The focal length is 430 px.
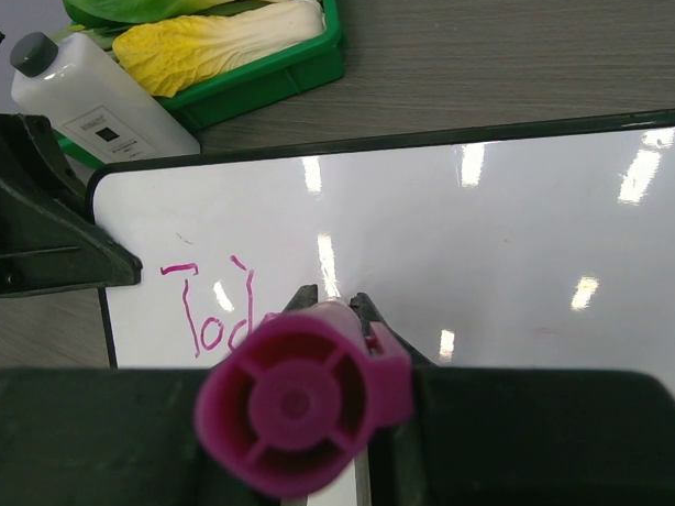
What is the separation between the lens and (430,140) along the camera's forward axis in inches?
6.53

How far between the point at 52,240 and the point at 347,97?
0.307 metres

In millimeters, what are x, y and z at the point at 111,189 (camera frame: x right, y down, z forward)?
(-125, -35, 237)

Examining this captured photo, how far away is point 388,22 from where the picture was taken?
0.459 meters

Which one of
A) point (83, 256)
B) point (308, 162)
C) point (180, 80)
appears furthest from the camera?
point (180, 80)

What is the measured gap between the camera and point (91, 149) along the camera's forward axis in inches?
16.09

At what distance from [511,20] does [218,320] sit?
0.391 meters

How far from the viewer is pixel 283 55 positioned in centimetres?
40.6

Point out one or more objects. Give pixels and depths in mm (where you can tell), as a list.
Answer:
- marker [301, 404]
- tray [276, 83]: 440 mm

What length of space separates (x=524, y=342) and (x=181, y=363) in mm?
176

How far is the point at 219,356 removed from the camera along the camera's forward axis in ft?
0.741

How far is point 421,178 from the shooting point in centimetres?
16.9

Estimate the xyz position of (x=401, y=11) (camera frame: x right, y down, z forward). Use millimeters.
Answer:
(69, -260, 458)

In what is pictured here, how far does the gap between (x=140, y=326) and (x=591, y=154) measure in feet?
0.774

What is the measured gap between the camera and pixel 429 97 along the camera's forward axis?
40.6 cm

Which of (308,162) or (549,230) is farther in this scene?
(308,162)

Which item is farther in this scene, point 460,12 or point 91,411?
point 460,12

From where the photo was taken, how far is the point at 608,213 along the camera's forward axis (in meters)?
0.147
